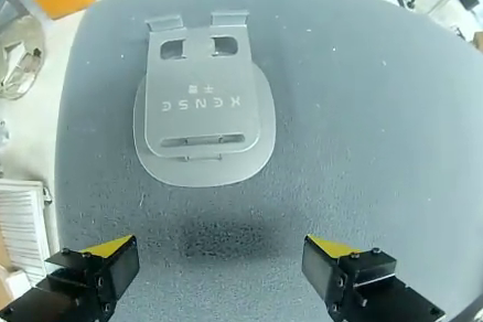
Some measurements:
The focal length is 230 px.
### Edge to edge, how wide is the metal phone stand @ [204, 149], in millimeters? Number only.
88

